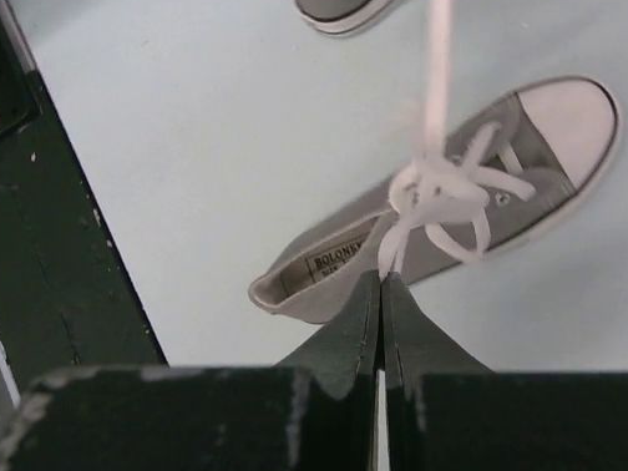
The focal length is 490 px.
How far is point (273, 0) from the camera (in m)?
0.392
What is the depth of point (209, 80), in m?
0.394
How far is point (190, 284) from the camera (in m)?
0.376
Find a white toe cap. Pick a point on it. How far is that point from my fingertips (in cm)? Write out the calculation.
Where the fingertips would meet: at (381, 279), depth: about 14.9 cm
White toe cap: at (570, 110), depth: about 30.0 cm
Forward = object depth - fingertip depth = 30.0 - 14.9 = 15.1 cm
Right of the fingertips: about 11.5 cm
Down from the fingertips: about -8.8 cm
Total distance = sqrt(forward^2 + right^2 + down^2) = sqrt(15.1^2 + 11.5^2 + (-8.8)^2) = 20.9 cm
